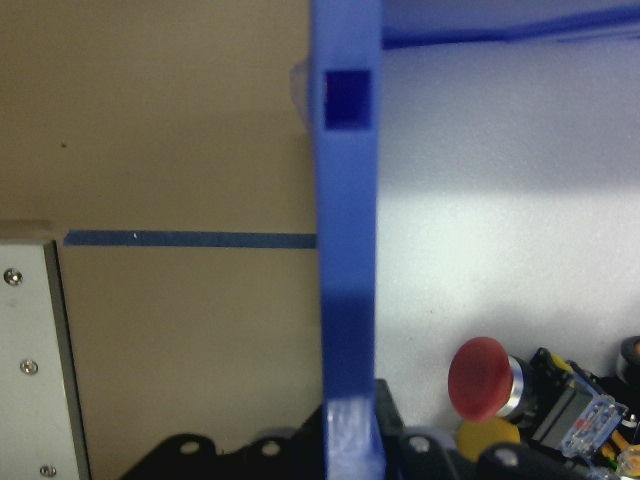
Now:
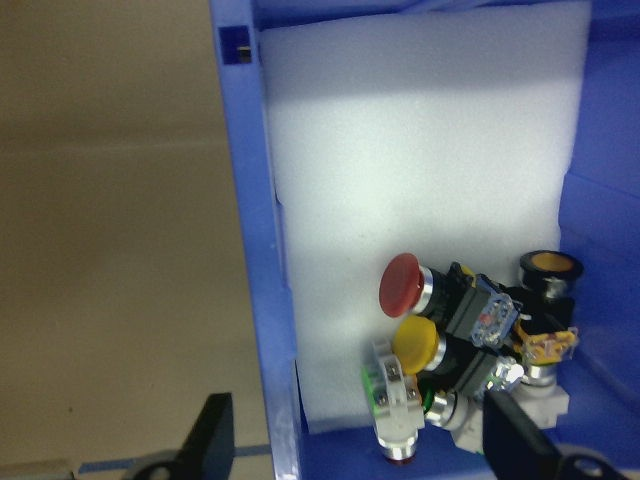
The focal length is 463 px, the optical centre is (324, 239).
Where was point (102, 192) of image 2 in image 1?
out of view
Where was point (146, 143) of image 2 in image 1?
out of view
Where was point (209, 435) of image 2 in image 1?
on the gripper
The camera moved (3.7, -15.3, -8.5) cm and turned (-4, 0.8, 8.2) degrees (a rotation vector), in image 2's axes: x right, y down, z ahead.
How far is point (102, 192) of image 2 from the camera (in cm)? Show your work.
In image 1: out of view, so can't triangulate
Depth by eye ~ 27.2 cm
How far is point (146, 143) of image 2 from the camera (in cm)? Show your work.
In image 1: out of view, so can't triangulate
Depth by eye ~ 26.5 cm
